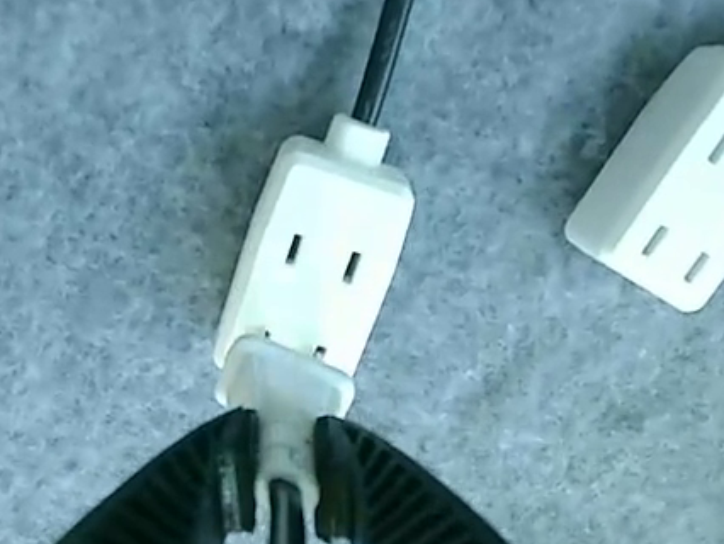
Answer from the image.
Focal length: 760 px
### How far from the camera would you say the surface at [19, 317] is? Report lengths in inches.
about 6 in

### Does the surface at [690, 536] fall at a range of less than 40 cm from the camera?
yes

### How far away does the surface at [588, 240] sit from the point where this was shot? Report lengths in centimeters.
about 16 cm

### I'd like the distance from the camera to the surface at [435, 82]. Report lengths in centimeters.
about 15 cm

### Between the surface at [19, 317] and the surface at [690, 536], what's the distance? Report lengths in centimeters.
about 18 cm

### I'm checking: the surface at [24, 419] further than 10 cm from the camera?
yes

